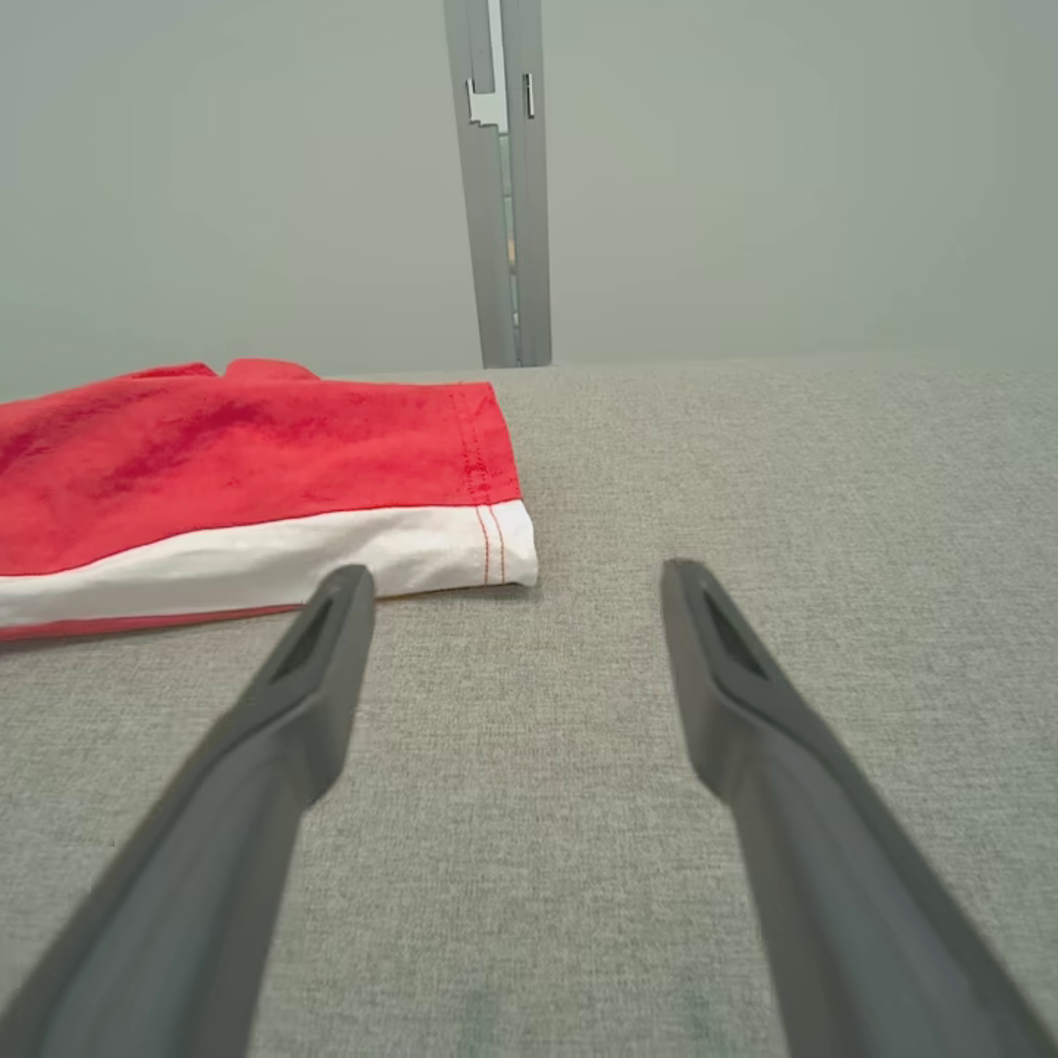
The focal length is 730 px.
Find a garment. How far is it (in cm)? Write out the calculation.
Location: (155, 497)
Endpoints: (78, 389), (101, 629)
Size in the image = sqrt((101 - 78)^2 + (629 - 389)^2) = 241 px
Physical size: about 9.1 cm
Distance from the camera = focal length * physical size / size in the image = 730 * 9.1 / 241 = 27.6 cm
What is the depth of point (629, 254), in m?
0.68
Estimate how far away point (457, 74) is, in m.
0.61
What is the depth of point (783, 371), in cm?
41.3
